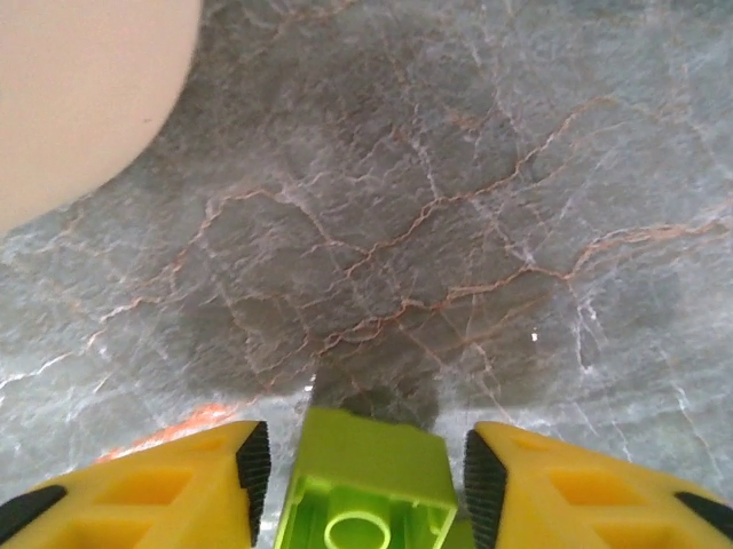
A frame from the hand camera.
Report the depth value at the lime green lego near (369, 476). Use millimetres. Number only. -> 86
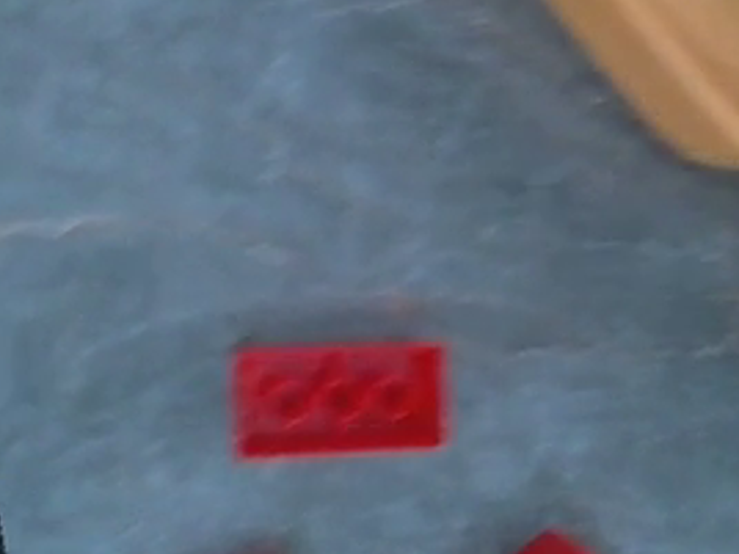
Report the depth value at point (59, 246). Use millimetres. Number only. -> 333
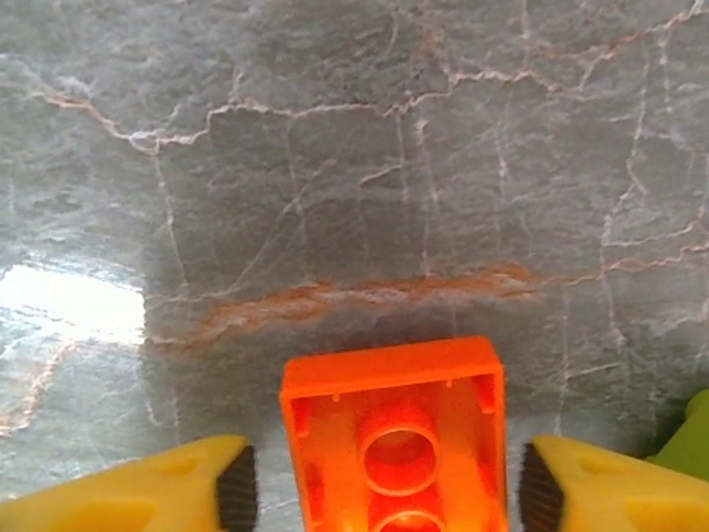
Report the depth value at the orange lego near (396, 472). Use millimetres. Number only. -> 86
